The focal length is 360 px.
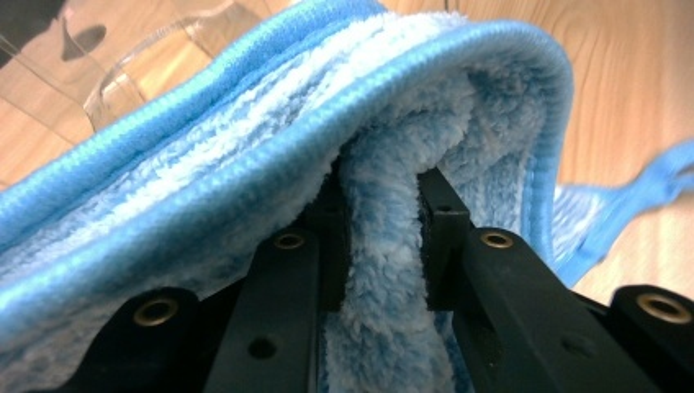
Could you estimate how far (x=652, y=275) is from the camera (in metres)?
0.118

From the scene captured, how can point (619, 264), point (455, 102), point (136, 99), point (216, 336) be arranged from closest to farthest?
1. point (216, 336)
2. point (455, 102)
3. point (619, 264)
4. point (136, 99)

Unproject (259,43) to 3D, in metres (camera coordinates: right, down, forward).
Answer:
(-0.019, -0.033, 0.076)

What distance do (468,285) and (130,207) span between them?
0.231ft

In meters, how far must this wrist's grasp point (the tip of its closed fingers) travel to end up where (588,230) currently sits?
0.082

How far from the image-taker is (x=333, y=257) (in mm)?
81

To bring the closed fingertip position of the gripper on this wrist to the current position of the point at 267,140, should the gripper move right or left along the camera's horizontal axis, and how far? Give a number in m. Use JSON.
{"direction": "left", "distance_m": 0.026}

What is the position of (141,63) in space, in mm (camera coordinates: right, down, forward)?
(-165, -108, 284)

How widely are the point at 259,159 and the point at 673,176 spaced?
0.497 ft

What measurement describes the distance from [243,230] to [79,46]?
1.221 feet

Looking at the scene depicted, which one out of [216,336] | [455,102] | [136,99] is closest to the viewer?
[216,336]

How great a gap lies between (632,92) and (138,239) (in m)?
0.191

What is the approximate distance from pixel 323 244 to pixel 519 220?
6.9cm

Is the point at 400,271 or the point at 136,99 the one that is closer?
the point at 400,271

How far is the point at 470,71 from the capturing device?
0.294 feet

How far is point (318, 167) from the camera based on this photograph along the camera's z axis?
3.04 inches

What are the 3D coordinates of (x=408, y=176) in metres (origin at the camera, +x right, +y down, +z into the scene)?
(0.015, -0.005, 0.089)

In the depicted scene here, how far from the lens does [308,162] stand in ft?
0.242

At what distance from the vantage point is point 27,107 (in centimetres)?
29.9

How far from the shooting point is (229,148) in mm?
71

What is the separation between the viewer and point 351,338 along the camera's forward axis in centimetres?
8.2

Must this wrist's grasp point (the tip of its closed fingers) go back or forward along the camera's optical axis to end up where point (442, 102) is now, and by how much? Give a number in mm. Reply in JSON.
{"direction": "back", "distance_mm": 20}

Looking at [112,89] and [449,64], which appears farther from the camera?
[112,89]

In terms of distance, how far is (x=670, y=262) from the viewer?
11.9cm

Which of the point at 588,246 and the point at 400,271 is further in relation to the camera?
the point at 588,246

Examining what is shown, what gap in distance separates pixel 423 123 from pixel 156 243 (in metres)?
0.066

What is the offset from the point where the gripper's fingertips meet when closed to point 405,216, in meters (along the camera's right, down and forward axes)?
(0.004, 0.003, -0.028)
